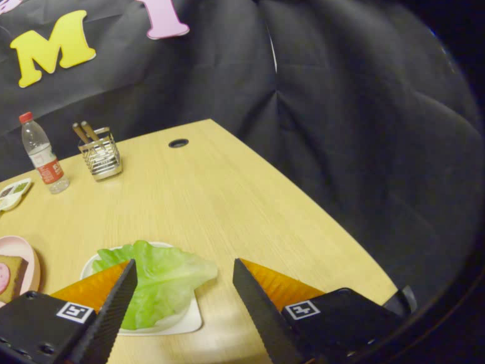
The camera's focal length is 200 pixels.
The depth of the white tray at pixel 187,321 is 14.8 centimeters.
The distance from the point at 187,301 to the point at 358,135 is 68.1 centimeters.
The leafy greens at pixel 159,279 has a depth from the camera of 17.1 centimeters.
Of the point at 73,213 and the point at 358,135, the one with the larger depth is the point at 358,135.
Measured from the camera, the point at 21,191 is 29.9 centimeters away.
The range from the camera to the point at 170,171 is 42.3 centimeters.
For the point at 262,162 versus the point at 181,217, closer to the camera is the point at 181,217.
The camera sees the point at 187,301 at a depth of 16.5 centimeters.
